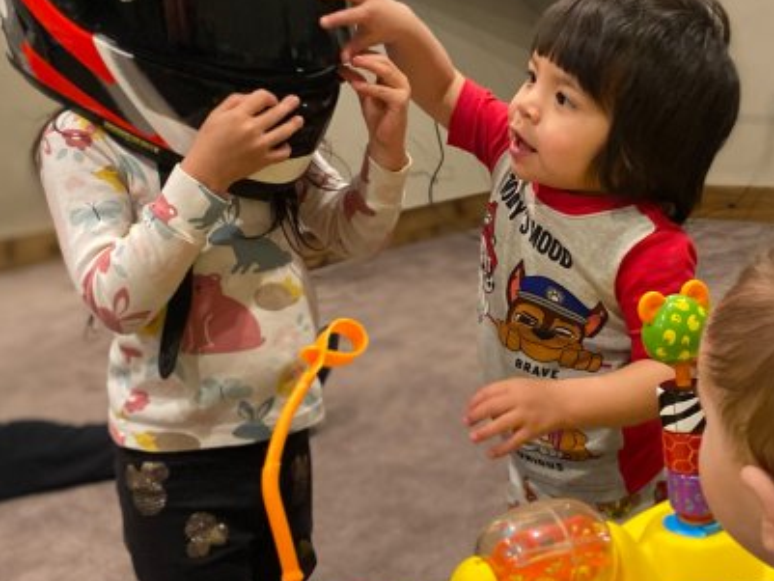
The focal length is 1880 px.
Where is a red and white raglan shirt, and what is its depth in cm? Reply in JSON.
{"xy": [566, 309], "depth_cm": 160.9}
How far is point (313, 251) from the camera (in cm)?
167.1
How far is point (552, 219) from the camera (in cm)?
161.8
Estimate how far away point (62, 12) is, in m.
1.463
